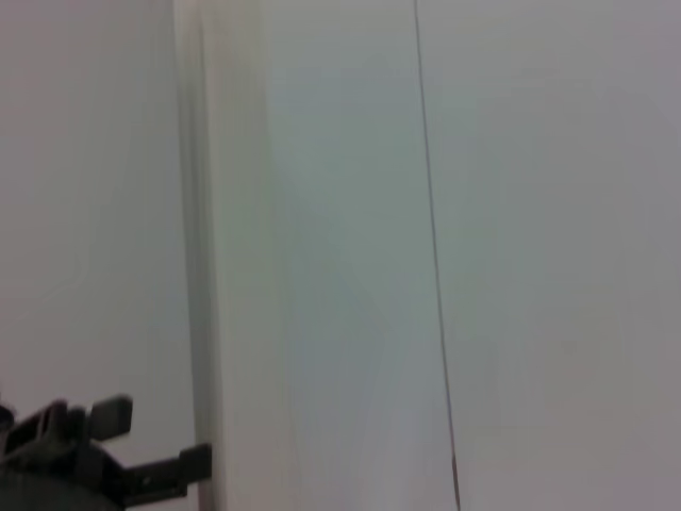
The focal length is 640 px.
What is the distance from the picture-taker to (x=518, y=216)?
0.525m

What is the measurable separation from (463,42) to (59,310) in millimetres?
1022

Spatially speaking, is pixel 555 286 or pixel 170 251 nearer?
pixel 555 286

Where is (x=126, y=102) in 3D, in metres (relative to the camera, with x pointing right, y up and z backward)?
(-0.427, 0.299, -1.251)

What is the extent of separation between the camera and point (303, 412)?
0.857 meters

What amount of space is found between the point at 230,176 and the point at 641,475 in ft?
2.471

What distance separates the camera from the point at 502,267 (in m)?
0.542

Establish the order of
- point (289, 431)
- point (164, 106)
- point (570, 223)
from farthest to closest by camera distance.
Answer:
1. point (164, 106)
2. point (289, 431)
3. point (570, 223)

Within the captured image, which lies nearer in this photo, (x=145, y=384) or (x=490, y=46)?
(x=490, y=46)

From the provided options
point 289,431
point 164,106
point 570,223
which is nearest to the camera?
point 570,223

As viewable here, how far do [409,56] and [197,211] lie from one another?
25.79 inches

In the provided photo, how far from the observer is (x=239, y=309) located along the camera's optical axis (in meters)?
1.030

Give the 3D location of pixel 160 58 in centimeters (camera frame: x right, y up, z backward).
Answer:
(-35.9, 38.2, -124.4)

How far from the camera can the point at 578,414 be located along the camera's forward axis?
48.9cm

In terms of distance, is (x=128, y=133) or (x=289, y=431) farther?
(x=128, y=133)

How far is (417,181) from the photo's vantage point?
0.631 meters

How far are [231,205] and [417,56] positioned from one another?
498 millimetres

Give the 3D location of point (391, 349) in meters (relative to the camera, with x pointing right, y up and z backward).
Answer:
(0.046, -0.098, -0.684)

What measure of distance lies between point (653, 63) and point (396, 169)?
28.3cm

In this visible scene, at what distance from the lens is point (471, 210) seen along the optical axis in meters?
0.569

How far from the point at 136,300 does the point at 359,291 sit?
0.693 m

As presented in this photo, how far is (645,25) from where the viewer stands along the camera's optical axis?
16.60 inches

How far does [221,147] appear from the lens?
1.054 m
